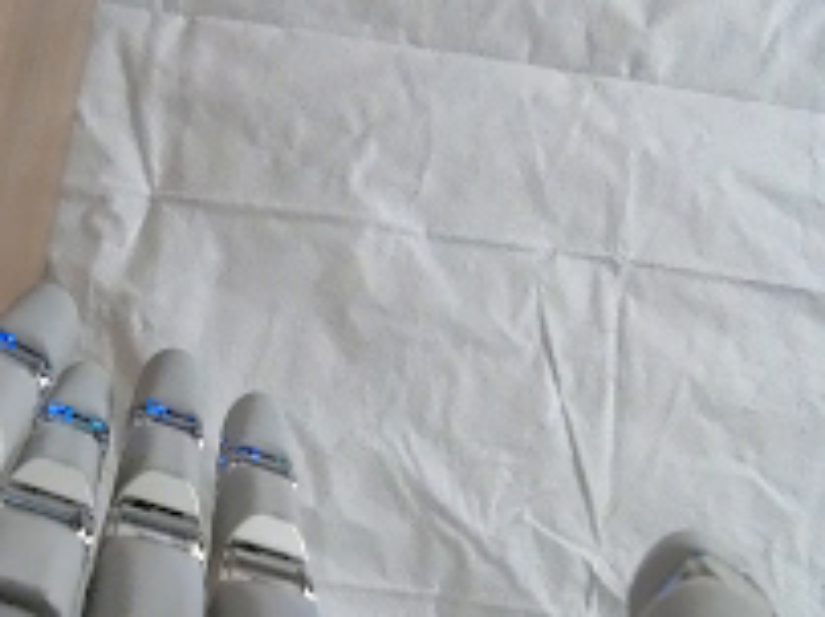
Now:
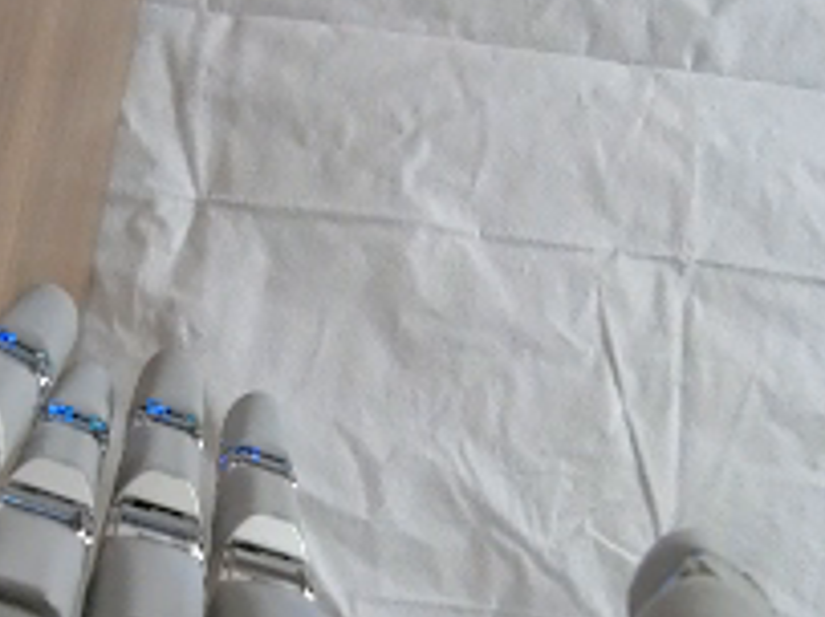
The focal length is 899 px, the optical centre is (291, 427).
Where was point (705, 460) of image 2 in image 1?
[638, 452]
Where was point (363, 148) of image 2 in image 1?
[313, 148]
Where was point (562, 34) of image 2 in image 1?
[505, 42]
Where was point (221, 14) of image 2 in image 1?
[175, 15]
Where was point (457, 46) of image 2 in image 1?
[404, 51]
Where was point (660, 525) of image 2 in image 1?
[598, 514]
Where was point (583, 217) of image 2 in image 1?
[523, 217]
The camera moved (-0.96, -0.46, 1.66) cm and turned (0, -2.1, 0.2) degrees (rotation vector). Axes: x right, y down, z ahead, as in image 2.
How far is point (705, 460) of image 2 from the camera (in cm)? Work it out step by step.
Match in image 1: (638, 452)
Lens distortion: small
Without the rotation = (638, 452) rotated by (0, 2.1, -0.2) degrees = (677, 451)
Shift in x = 677 - 705 = -28 px
Pixels from centre = 677 - 291 = 386 px
Depth = (focal length * move right - pixels from centre * move ahead) / shift = (899 * (-0.96) - 386 * 1.66) / (-28) = (-863.04 - 640.76) / (-28) = -1503.8 / (-28) = 53.7 cm
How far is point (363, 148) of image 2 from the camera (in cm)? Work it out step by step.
Match in image 1: (313, 148)
Lens distortion: small, but non-square pixels can throw off triangulation
Depth by eye ≈ 53.5 cm
